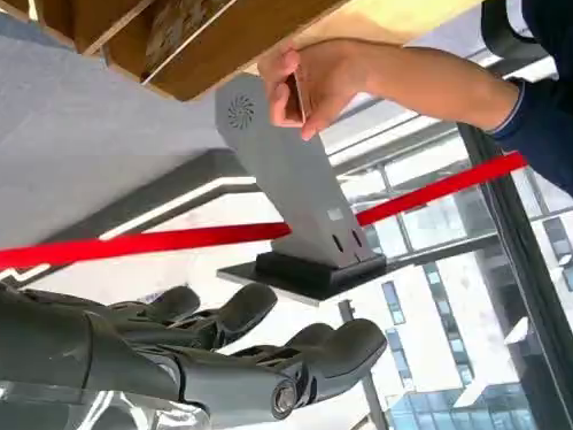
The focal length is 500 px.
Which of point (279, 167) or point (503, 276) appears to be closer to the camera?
point (279, 167)

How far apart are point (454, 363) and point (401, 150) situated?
1.693 m

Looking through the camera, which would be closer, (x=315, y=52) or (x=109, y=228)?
(x=315, y=52)

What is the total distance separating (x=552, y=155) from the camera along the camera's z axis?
0.682 metres

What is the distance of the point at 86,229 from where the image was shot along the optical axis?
3791mm

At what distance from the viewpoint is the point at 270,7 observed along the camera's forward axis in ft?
0.521

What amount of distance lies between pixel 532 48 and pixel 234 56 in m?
0.861

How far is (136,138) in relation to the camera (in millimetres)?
2654

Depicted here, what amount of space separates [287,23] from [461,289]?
3.752 meters

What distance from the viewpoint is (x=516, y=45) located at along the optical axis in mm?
877

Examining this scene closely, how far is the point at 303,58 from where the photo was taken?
0.483 m

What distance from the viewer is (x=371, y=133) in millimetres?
3550

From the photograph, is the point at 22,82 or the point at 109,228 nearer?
the point at 22,82

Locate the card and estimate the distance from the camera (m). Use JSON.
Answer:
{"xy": [295, 97], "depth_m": 0.460}

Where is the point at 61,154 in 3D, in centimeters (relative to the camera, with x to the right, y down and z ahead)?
(-119.0, -31.9, 252.8)

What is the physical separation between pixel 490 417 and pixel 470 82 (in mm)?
3599

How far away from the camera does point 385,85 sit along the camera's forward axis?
1.737 feet

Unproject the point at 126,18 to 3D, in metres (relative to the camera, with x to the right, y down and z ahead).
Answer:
(-0.050, -0.061, 0.148)
